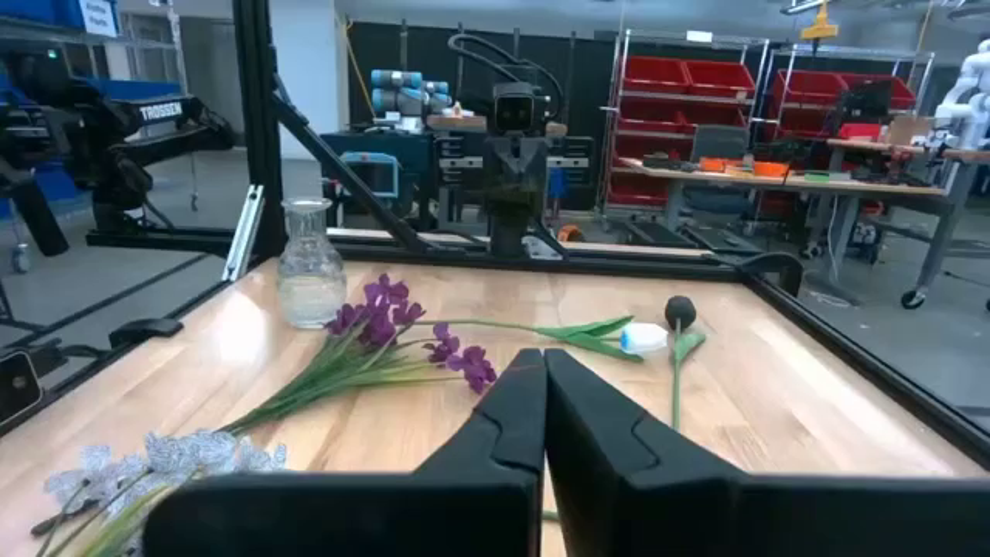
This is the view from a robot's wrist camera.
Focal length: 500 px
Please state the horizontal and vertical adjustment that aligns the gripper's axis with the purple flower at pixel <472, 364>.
In the gripper frame, pointing the fingers straight at the purple flower at pixel <472, 364> calls for a shift of 3.3 cm to the left and 16.6 cm down.

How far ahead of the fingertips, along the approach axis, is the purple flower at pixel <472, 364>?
The purple flower at pixel <472, 364>: 28.8 cm.

